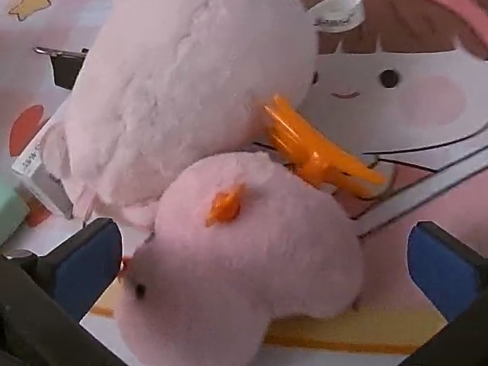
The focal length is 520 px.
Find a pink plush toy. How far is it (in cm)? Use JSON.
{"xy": [247, 247], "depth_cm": 13.8}
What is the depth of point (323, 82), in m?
0.24
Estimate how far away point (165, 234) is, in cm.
14.7
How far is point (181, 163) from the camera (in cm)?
16.5
